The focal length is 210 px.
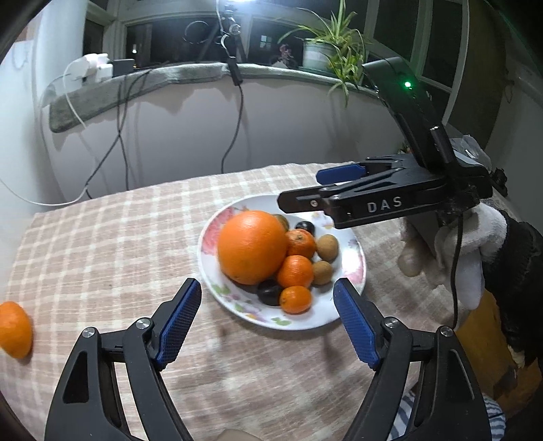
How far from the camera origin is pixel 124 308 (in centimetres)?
16.6

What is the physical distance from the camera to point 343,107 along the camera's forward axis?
51.2cm

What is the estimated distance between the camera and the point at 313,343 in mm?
170

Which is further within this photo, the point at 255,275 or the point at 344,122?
the point at 344,122

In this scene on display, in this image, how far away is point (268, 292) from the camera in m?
0.18

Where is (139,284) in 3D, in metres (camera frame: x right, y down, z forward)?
(-0.139, 0.064, 0.191)

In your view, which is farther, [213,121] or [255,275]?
[213,121]

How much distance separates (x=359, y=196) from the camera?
106 mm

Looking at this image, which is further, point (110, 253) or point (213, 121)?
point (213, 121)

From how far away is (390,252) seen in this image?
10.50 inches

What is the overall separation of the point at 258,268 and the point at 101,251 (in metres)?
0.21

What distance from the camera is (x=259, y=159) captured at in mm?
551

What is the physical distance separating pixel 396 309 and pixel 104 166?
0.63 m

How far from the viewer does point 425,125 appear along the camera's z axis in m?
0.09

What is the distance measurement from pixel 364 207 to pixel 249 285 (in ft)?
0.44

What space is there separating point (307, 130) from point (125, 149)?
1.573ft

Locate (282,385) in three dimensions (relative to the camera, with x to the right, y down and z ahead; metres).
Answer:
(0.013, 0.136, 0.138)

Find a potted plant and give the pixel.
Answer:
(336, 44)
